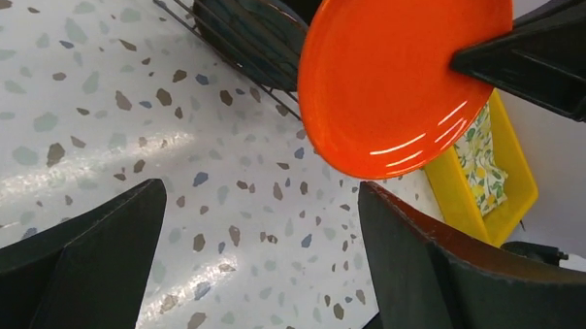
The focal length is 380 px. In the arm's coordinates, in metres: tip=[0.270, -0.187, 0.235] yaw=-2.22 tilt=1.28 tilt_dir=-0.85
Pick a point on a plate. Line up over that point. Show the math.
Plate: at (406, 50)
Where the gripper would land: (119, 235)
Offset right in the picture ≈ 0.101 m
Offset up in the picture ≈ 0.098 m
Picture right, in the arm's axes = (cos(yaw), sin(yaw)) = (cos(-2.22), sin(-2.22)) = (-0.605, -0.797)
Picture up, in the arm's axes = (-sin(yaw), cos(yaw)) = (0.797, -0.605)
Move = offset right × picture right + offset up × picture up = 0.101 × (-0.605, -0.797) + 0.098 × (0.797, -0.605) = (0.017, -0.140) m
New position = tip + move = (0.270, -0.187) + (0.017, -0.140) = (0.287, -0.327) m
Distance to move = √(0.017² + (-0.140)²) = 0.141 m
Already lined up (within 0.02 m)? 0.141 ≥ 0.02, so no
